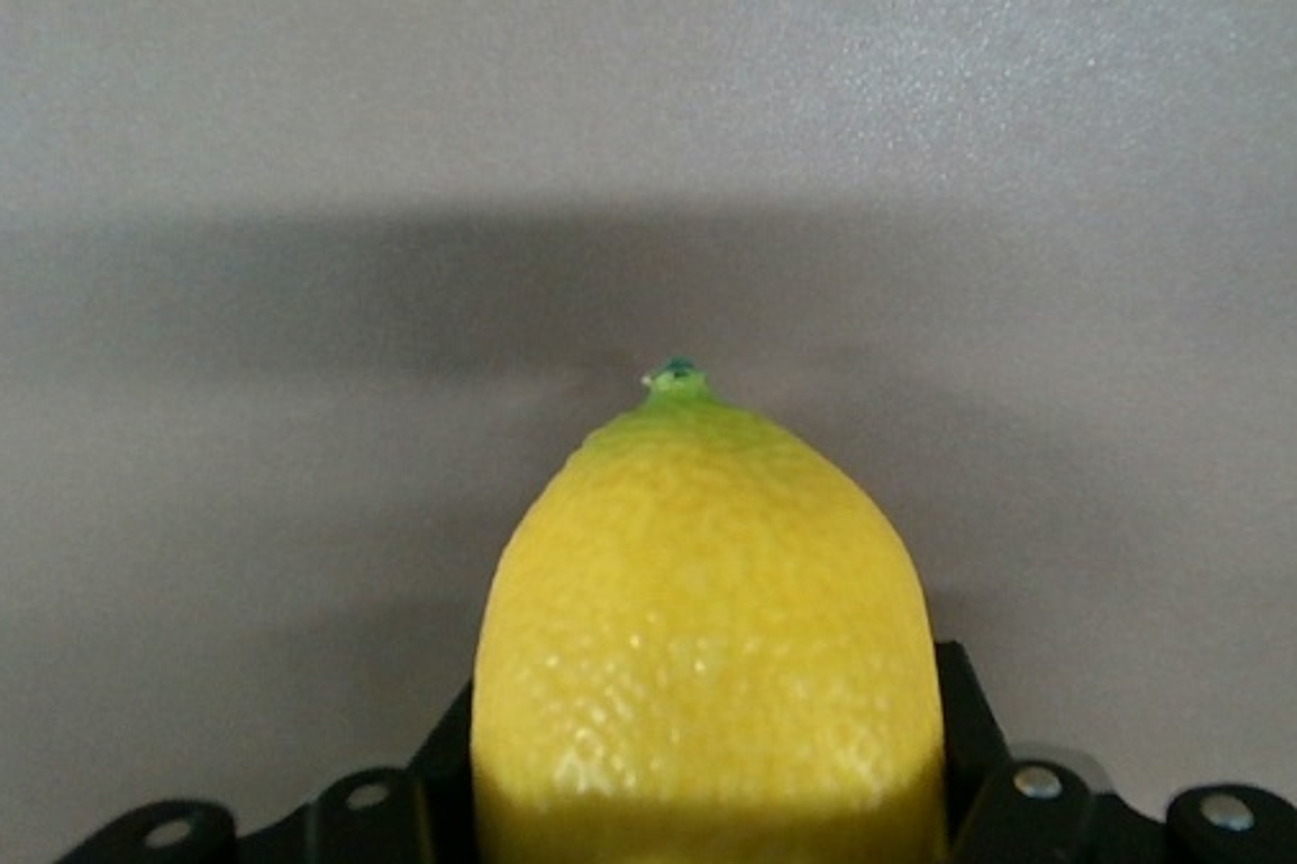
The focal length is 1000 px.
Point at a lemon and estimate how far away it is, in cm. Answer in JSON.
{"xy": [706, 714], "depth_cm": 11.4}
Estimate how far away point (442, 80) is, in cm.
15.8
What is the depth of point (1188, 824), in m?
0.10
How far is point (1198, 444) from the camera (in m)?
0.17
